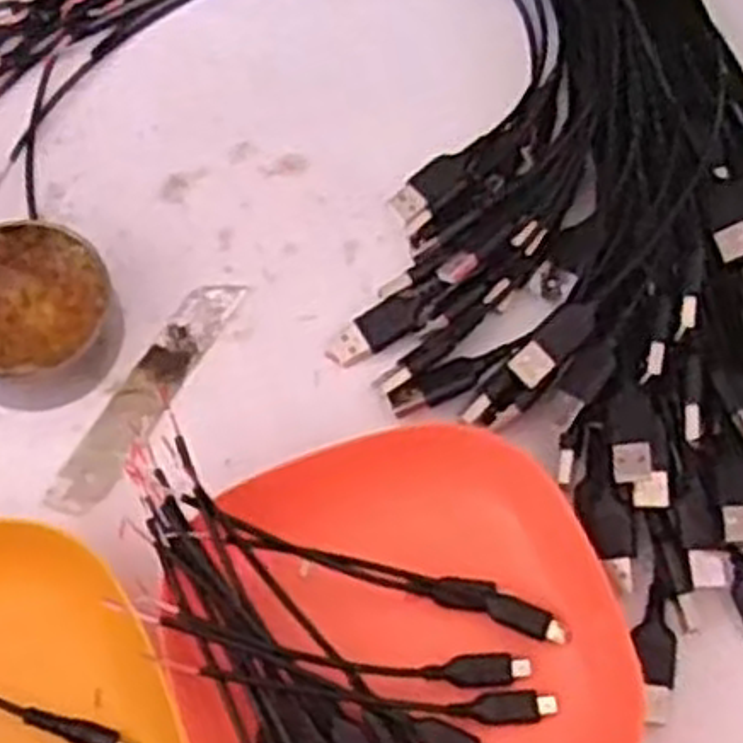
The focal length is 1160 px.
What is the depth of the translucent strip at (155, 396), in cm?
42.8
